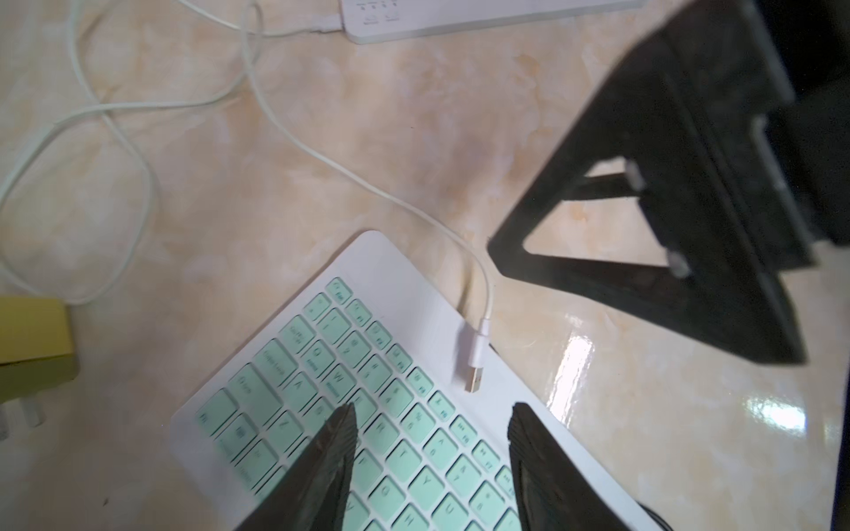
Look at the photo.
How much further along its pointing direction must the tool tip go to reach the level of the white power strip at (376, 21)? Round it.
0.20 meters.

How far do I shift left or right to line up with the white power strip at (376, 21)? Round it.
Left: 0.04 meters.

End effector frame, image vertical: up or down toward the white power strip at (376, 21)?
Up.

